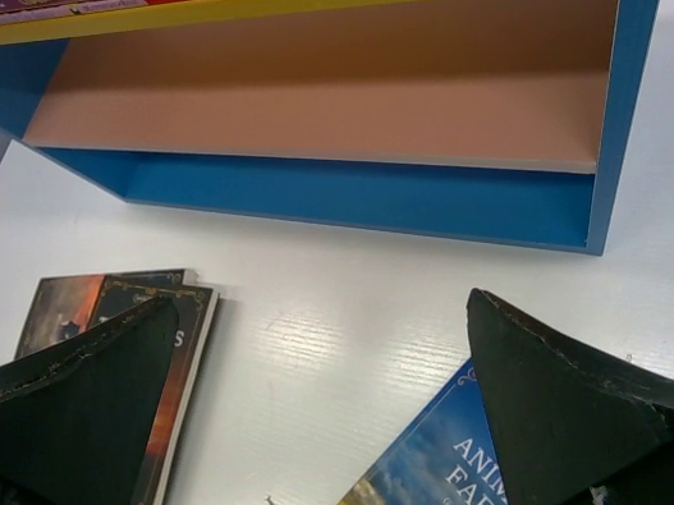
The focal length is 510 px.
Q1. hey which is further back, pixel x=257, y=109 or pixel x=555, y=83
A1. pixel x=257, y=109

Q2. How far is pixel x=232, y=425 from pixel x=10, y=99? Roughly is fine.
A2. approximately 359 millimeters

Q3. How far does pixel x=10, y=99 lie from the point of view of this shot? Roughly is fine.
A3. approximately 456 millimeters

